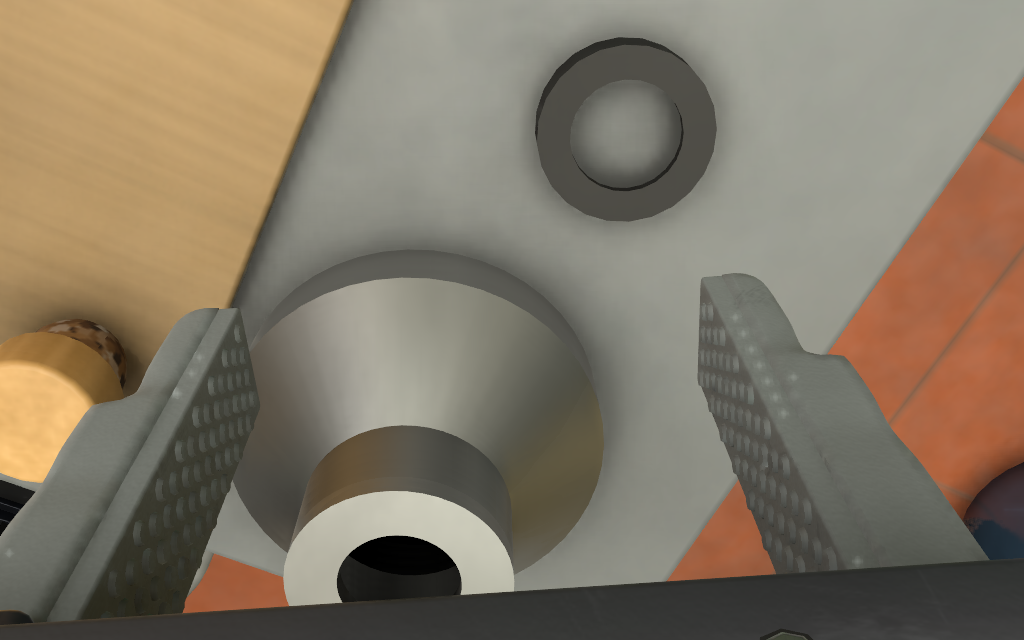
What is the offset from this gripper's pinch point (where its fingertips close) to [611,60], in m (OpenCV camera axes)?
(0.034, -0.075, 0.097)

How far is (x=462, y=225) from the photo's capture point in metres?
0.29

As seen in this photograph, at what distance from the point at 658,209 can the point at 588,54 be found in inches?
1.95

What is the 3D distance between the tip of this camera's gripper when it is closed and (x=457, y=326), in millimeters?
110

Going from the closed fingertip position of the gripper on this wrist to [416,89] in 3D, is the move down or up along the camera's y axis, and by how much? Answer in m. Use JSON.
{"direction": "up", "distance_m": 0.070}

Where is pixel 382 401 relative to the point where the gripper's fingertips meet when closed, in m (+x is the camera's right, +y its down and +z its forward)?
(-0.029, 0.019, 0.100)

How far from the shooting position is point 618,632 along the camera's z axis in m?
0.07

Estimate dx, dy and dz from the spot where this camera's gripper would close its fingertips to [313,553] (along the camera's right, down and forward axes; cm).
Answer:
(-4.4, 5.5, 7.9)

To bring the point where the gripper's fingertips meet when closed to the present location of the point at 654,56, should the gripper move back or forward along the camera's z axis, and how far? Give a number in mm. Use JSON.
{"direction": "forward", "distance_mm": 97}

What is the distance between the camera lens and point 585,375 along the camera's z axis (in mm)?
292

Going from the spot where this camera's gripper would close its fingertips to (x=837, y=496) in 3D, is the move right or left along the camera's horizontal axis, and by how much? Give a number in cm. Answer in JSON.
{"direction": "right", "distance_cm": 4.2}

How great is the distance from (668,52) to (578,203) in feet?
0.16

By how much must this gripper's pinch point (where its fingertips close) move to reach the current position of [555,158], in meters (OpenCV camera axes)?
(0.019, -0.050, 0.109)

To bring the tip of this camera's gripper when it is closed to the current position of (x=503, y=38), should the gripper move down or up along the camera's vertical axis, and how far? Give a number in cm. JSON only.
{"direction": "up", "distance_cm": 8.3}

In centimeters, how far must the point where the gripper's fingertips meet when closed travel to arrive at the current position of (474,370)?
10.8

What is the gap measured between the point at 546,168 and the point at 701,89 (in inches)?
1.90

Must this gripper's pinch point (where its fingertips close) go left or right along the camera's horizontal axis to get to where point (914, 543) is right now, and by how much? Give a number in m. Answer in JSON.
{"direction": "right", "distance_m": 0.047}

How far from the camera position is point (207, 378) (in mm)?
140

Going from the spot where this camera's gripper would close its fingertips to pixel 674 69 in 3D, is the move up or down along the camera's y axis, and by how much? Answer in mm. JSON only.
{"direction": "up", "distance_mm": 73}

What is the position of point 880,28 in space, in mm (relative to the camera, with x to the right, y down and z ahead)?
(105, -83, 271)
